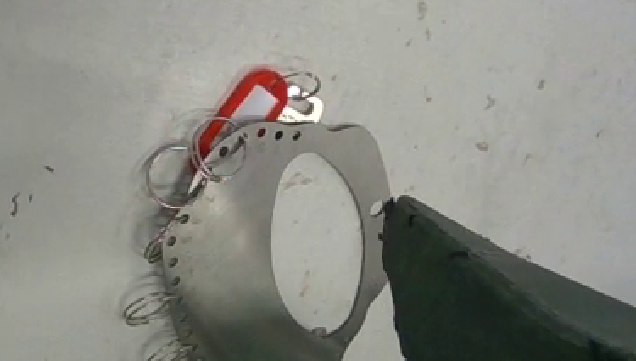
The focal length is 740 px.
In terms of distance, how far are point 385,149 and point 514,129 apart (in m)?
0.089

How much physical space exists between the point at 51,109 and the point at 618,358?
191 millimetres

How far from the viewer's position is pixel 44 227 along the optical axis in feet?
0.797

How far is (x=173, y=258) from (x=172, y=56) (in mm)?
79

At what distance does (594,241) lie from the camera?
0.508 m

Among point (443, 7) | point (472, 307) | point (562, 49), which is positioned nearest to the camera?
point (472, 307)

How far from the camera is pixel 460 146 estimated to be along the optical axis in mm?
371

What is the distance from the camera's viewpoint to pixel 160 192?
10.51 inches

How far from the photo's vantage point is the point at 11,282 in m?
0.244

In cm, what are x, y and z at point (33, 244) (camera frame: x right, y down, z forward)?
(-9.8, 2.3, 24.3)

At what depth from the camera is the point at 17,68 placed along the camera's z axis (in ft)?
0.692

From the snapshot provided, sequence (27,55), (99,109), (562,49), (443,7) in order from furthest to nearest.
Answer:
(562,49) > (443,7) > (99,109) > (27,55)

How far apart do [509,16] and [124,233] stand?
0.201m

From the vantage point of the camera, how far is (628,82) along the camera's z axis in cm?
44.4

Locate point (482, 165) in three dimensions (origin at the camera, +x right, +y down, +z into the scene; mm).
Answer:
(81, -9, 391)

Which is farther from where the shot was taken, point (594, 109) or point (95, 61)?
point (594, 109)

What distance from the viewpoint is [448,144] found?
1.198ft

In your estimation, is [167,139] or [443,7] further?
[443,7]

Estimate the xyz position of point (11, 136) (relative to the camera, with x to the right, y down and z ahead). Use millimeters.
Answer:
(-97, -14, 219)

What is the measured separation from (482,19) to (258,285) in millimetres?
154

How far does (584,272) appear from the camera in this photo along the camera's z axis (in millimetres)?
520

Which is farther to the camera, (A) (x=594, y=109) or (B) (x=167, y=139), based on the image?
(A) (x=594, y=109)

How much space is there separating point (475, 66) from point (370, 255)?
101mm
